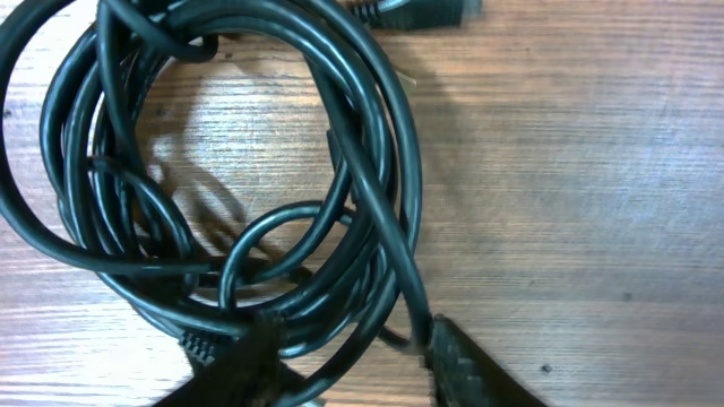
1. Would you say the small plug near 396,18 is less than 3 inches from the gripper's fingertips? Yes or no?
no
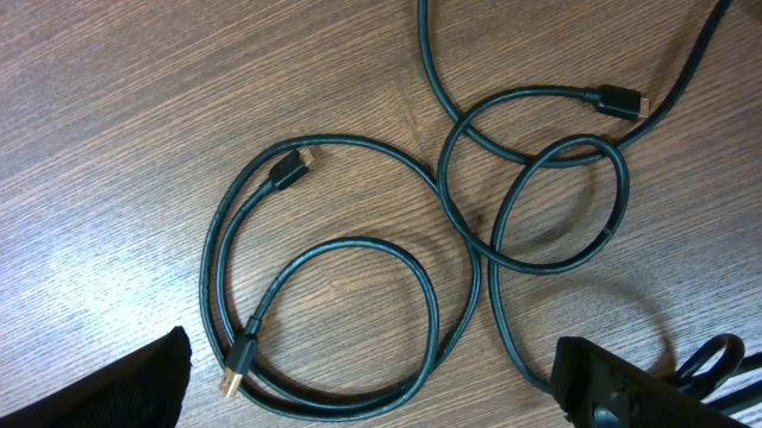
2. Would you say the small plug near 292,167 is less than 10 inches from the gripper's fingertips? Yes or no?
yes
